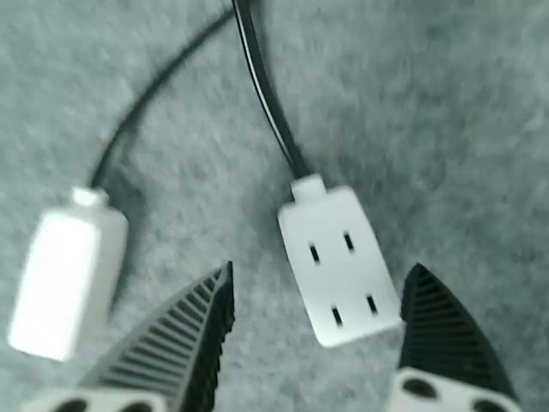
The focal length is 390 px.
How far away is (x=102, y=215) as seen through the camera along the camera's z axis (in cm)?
13.3

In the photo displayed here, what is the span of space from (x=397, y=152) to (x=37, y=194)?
0.140 m

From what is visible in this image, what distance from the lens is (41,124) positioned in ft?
0.484

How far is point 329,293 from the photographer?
0.419 ft

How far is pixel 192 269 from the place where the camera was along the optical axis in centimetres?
15.4

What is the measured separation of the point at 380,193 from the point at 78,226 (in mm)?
106

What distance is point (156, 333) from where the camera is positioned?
93mm

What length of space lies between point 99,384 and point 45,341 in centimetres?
6.4

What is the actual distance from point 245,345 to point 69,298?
0.225ft

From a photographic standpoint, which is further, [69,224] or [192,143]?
[192,143]

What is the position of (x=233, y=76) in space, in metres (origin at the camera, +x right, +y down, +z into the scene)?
(-0.015, -0.048, 0.145)

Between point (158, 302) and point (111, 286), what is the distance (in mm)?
20

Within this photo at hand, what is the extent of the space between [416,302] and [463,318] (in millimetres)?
11

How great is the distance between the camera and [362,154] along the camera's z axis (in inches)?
5.77

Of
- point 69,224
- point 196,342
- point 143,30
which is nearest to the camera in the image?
point 196,342

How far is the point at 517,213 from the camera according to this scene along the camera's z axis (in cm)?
14.8

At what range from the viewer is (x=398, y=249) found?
0.494 feet

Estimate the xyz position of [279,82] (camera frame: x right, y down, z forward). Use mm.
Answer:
(2, -46, 144)

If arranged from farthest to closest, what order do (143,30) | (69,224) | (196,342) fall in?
(143,30) → (69,224) → (196,342)

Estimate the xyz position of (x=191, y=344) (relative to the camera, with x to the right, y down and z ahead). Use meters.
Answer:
(-0.019, 0.032, 0.089)

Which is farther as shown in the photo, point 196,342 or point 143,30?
point 143,30

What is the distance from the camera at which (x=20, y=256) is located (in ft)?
0.508

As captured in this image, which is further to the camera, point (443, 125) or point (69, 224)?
point (443, 125)
